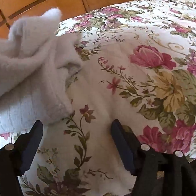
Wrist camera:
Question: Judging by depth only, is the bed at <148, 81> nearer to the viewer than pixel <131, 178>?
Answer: no

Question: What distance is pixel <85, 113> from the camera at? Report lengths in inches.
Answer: 5.0 inches

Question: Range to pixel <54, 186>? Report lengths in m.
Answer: 0.097 meters

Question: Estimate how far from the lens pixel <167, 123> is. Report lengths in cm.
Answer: 10.7 centimeters

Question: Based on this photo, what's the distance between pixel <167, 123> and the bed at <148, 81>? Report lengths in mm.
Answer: 52 millimeters

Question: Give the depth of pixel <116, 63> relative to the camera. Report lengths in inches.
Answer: 6.5 inches

